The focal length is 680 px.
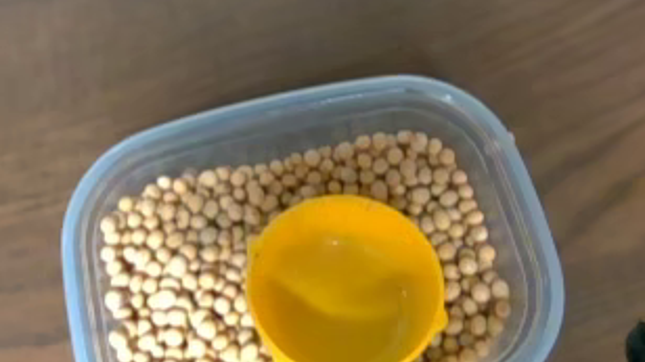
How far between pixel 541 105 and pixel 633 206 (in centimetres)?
6.0

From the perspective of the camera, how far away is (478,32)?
13.47 inches

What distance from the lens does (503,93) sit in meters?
0.331

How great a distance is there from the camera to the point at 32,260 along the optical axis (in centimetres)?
29.3

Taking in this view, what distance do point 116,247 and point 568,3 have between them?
0.828 feet

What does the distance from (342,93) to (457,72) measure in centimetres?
10.8

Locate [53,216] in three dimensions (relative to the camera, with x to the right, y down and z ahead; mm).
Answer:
(-123, 16, 301)

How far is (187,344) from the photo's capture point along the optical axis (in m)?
0.232

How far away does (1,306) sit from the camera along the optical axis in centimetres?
28.6

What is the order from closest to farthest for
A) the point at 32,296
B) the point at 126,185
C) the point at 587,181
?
the point at 126,185 < the point at 32,296 < the point at 587,181

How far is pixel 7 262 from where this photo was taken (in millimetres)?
293

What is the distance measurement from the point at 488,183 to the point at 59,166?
192 millimetres

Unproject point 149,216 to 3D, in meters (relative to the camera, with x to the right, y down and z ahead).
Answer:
(-0.064, 0.013, 0.246)

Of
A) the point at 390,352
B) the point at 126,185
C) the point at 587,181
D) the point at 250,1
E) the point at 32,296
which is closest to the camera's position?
the point at 390,352

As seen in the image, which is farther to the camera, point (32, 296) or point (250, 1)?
point (250, 1)

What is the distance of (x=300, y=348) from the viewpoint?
21.6 centimetres

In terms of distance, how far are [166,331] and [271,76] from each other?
145 millimetres

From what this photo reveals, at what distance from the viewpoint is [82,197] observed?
0.230 m

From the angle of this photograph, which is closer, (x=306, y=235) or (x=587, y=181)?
(x=306, y=235)

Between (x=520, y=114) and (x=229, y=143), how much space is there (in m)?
0.151

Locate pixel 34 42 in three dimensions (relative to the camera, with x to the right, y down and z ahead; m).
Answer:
(-0.145, -0.070, 0.330)

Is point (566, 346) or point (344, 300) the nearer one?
point (344, 300)

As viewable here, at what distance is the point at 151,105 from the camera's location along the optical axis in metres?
0.321
